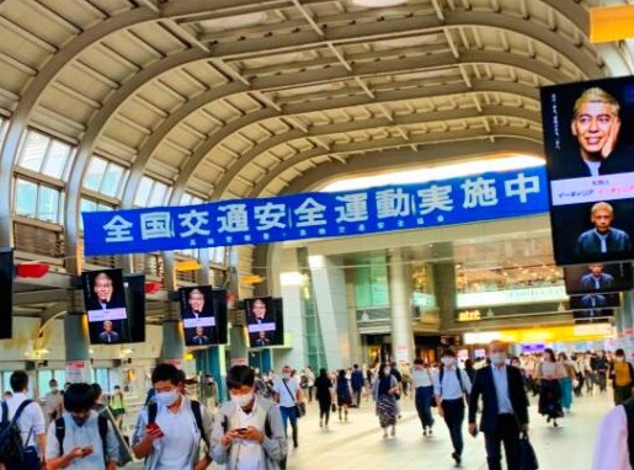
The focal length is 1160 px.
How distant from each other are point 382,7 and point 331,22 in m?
1.53

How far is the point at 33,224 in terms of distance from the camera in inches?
1218

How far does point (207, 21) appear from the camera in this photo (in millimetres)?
30150

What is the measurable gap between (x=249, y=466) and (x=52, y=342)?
30.0m

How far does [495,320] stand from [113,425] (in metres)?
59.3

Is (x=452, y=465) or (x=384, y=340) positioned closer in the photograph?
(x=452, y=465)

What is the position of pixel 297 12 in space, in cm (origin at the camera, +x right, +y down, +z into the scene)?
(-52, -561, 2982)

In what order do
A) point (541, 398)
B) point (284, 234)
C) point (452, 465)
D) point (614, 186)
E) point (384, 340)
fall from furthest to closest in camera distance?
point (384, 340), point (541, 398), point (284, 234), point (452, 465), point (614, 186)

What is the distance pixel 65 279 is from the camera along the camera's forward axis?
3000 centimetres

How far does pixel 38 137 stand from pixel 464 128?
19.4m

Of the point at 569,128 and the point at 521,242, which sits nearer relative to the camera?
the point at 569,128

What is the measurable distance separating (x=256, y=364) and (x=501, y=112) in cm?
1474

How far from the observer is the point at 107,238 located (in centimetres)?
2513

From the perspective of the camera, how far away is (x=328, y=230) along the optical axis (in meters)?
24.5

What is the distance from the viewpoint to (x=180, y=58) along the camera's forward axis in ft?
105

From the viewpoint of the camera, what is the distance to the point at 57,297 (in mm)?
32048

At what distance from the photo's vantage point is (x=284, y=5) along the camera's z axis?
28.1 meters

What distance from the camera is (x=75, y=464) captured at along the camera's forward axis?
752cm

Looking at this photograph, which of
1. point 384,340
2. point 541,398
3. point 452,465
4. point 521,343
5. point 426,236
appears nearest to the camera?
point 452,465

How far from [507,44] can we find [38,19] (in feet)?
46.9

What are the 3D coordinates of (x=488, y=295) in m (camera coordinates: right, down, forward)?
(9.37, 3.38, 64.75)

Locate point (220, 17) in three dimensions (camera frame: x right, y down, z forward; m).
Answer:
(-2.43, -5.46, 29.44)

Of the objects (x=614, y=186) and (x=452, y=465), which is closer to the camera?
(x=614, y=186)
